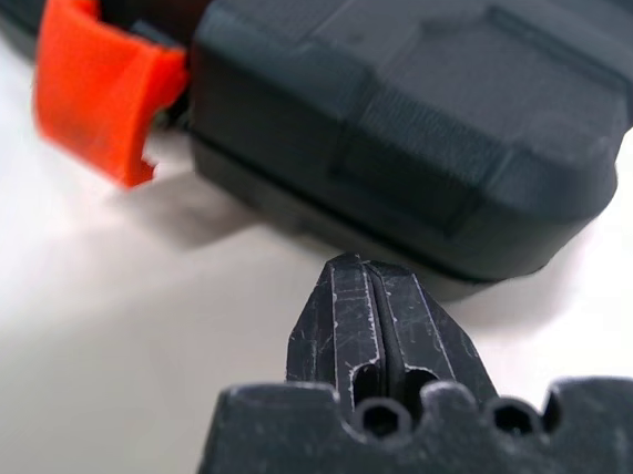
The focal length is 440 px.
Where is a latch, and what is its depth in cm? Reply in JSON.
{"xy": [99, 94], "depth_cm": 9.5}
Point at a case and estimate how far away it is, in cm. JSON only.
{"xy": [426, 116], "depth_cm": 8.5}
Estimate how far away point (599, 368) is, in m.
0.13
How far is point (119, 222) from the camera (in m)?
0.12
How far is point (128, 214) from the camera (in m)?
0.12
